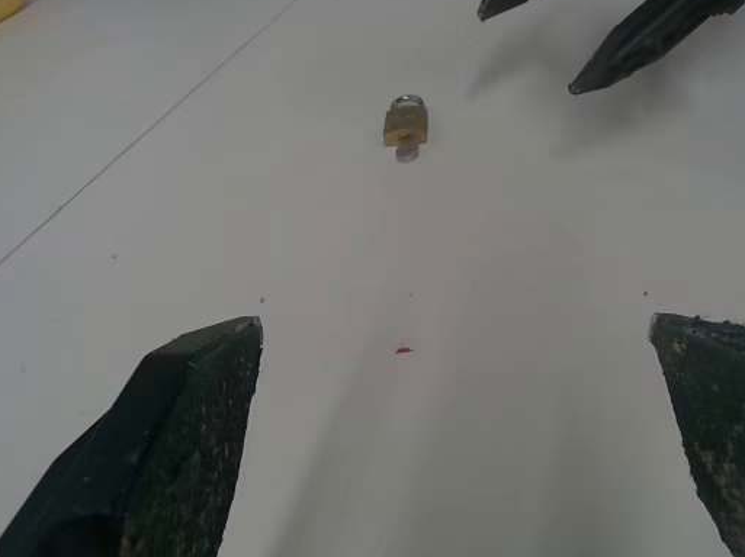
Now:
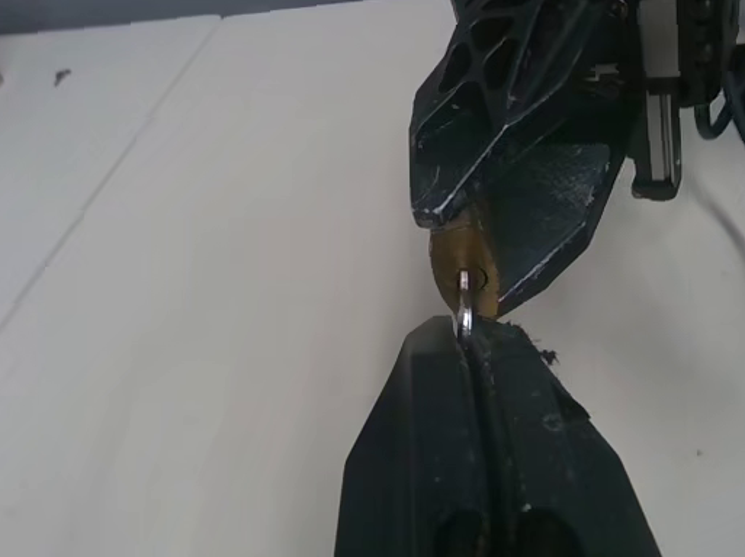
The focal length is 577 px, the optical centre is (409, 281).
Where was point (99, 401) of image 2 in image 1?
[203, 181]
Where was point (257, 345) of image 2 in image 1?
[323, 167]
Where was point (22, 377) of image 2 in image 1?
[157, 158]
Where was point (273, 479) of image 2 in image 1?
[302, 250]
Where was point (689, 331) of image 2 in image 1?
[675, 224]
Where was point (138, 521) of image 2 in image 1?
[204, 255]
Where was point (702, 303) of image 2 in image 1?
[699, 207]
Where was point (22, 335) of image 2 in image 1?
[165, 132]
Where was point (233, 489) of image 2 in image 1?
[272, 251]
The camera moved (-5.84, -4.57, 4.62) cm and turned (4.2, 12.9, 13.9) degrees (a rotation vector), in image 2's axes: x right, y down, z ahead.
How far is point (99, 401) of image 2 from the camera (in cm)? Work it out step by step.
Match in image 1: (203, 181)
Lens distortion: small
Corrected for the turn = (203, 181) rotated by (-4.2, -12.9, -13.9) degrees = (28, 289)
Disparity in y = 289 − 401 = -112 px
Pixels from centre = 289 − 281 = 8 px
Depth = (focal length × move down − pixels from centre × move ahead) ÷ disparity = (577 × (-4.57) − 8 × 4.62) ÷ (-112) = (-2636.89 − 36.96) ÷ (-112) = -2673.85 ÷ (-112) = 23.9 cm
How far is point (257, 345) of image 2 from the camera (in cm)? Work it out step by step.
Match in image 1: (323, 167)
Lens distortion: small
Corrected for the turn = (323, 167) rotated by (-4.2, -12.9, -13.9) degrees = (164, 246)
Disparity in y = 246 − 345 = -99 px
Pixels from centre = 246 − 281 = -35 px
Depth = (focal length × move down − pixels from centre × move ahead) ÷ disparity = (577 × (-4.57) − (-35) × 4.62) ÷ (-99) = (-2636.89 − (-161.7)) ÷ (-99) = -2475.19 ÷ (-99) = 25.0 cm
